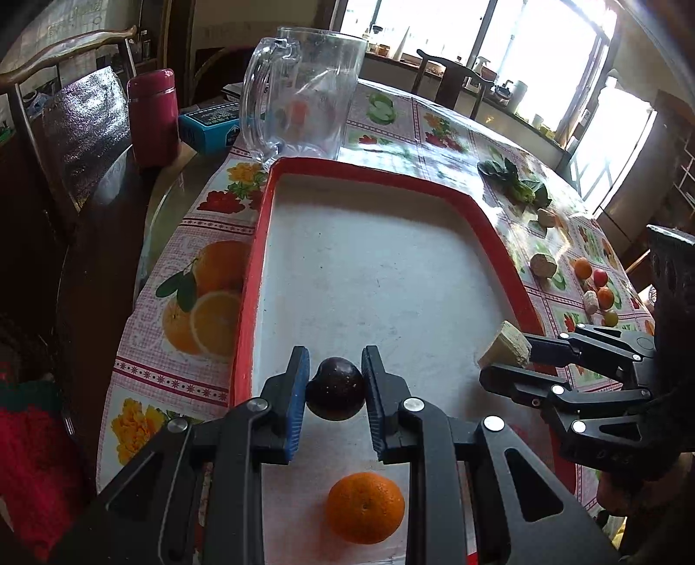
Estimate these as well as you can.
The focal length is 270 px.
- pixel of the round orange tangerine: (365, 507)
- pixel of the red-rimmed white tray: (256, 244)
- small dark round plum (x, y): (335, 393)
